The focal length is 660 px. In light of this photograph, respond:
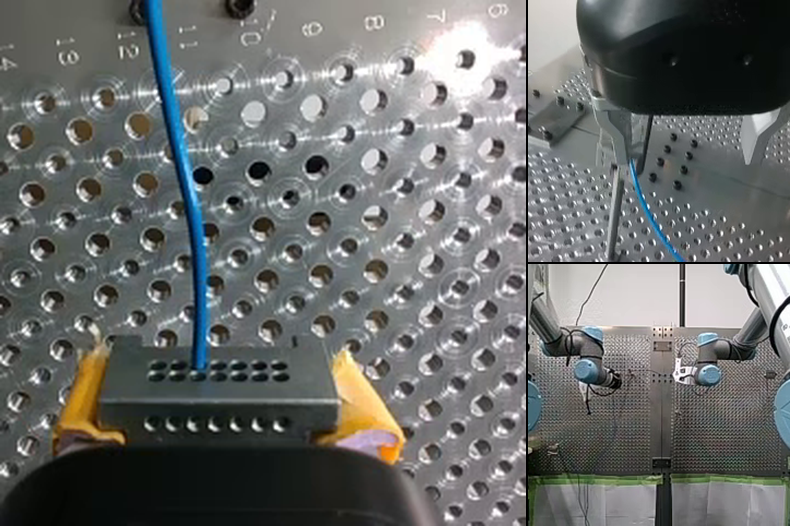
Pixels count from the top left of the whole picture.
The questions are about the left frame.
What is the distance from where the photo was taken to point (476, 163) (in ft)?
0.780

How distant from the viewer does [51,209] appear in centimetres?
22.9

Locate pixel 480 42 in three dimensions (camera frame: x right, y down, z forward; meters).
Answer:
(0.071, -0.072, 0.226)

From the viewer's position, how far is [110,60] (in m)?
0.216

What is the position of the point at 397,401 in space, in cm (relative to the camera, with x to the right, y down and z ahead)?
(5.3, 5.5, 26.4)

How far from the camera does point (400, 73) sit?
0.228 m

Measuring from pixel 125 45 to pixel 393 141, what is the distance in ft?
0.314

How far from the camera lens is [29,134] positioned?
0.224 metres

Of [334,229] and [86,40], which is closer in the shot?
[86,40]

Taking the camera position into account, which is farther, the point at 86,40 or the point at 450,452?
the point at 450,452

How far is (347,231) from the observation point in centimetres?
24.1

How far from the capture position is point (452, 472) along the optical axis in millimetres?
279

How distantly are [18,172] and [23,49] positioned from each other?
0.132ft

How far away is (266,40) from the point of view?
8.62 inches

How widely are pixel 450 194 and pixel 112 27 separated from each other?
129 mm

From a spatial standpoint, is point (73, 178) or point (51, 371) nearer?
point (73, 178)

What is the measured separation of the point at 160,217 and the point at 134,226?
0.40 inches
